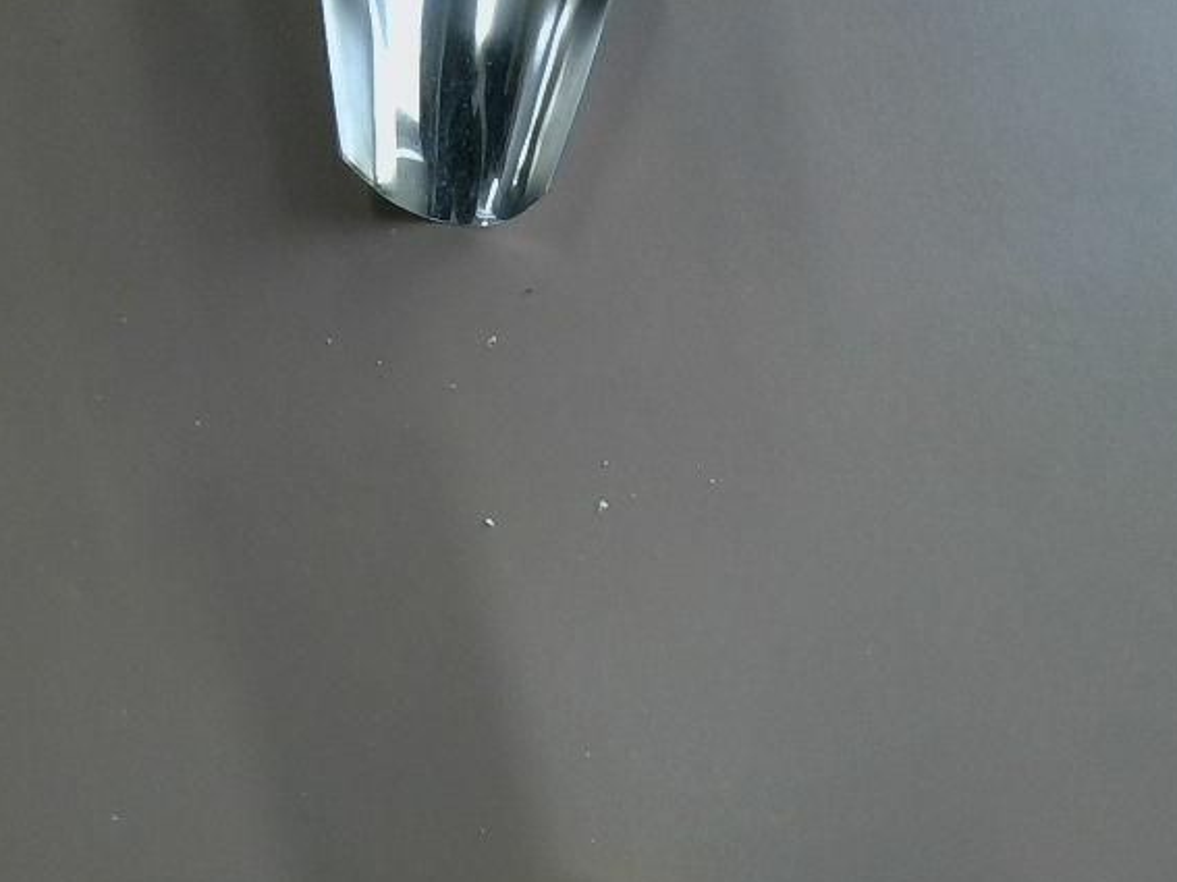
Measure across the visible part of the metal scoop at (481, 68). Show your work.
Real span ≈ 8.0 cm
Opposite edges: (331, 68), (588, 68)
Span in pixels = 588 - 331 = 257 px
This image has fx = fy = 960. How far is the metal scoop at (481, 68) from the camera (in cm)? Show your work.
Depth = focal length × real span / span in pixels = 960 × 8.0 / 257 = 29.9 cm
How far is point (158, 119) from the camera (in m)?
0.33
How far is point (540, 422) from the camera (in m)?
0.33
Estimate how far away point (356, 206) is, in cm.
32.7
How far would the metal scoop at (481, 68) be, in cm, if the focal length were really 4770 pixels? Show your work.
Depth = focal length × real span / span in pixels = 4770 × 8.0 / 257 = 148.5 cm
